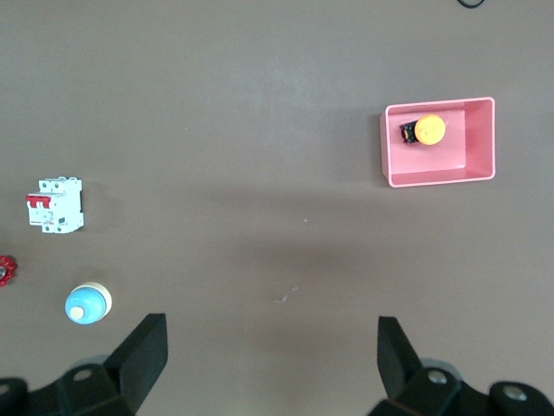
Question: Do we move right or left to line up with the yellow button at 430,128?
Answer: right

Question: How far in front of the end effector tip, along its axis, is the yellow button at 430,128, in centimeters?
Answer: 31.2

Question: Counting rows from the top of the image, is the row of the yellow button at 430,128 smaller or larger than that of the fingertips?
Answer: smaller

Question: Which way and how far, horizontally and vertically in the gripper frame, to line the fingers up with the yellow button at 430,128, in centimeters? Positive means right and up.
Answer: [18.3, 10.9]

